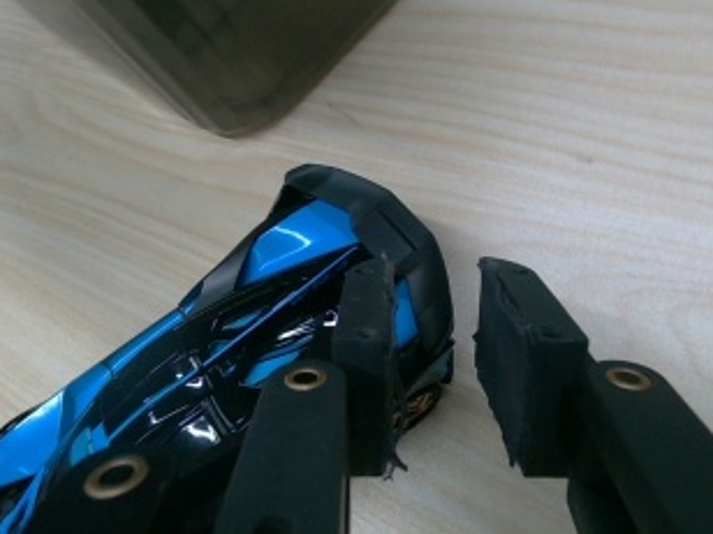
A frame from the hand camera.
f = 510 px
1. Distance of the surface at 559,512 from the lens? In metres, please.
Approximately 0.113 m.
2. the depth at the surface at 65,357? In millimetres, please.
Approximately 184 mm.
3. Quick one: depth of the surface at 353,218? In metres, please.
Approximately 0.117 m.
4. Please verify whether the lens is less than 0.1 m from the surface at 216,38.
No.
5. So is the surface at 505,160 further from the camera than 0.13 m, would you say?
Yes.
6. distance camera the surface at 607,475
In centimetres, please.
Approximately 6.2 cm.
